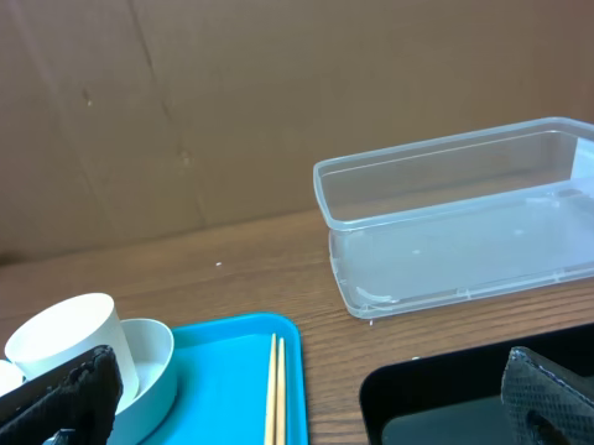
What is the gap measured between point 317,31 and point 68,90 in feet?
1.141

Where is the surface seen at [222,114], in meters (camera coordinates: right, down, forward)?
(-0.106, -0.154, 0.574)

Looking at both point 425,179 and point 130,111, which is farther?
point 130,111

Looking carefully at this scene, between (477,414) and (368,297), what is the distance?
5.49 inches

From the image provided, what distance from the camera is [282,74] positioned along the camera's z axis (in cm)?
55.0

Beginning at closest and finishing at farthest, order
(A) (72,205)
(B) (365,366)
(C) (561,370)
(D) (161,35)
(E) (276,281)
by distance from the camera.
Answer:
(C) (561,370)
(B) (365,366)
(E) (276,281)
(D) (161,35)
(A) (72,205)

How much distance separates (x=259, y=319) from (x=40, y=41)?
1.517ft

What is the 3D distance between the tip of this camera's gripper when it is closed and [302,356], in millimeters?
276

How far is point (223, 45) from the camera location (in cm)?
53.1

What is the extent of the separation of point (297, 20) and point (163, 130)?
240mm

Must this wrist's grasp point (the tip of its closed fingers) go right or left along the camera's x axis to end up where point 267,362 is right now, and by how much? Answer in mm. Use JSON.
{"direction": "left", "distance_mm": 28}

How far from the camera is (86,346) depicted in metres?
0.287

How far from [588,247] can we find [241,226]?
1.472 feet

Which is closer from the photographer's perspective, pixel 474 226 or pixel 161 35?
pixel 474 226

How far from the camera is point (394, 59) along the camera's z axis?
544 millimetres

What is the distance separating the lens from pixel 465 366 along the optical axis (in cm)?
26.8

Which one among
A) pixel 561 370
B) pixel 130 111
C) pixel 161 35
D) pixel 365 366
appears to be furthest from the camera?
pixel 130 111

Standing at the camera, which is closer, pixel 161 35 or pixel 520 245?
pixel 520 245

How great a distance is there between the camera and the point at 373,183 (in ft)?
1.644

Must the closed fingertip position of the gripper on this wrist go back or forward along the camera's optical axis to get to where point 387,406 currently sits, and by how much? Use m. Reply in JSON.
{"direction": "forward", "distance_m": 0.181}

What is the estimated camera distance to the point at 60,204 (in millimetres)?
633

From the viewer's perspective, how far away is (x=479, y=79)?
1.833 ft

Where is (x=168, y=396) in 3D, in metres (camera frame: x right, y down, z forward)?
(-0.100, 0.136, 0.315)

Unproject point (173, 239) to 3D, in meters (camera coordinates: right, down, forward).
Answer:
(-0.196, 0.027, 0.648)

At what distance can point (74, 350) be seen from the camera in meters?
0.282

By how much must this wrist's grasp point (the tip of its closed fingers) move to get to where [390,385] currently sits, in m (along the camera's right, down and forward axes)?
(0.061, 0.077, 0.177)

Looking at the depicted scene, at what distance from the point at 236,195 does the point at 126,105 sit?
20.0 cm
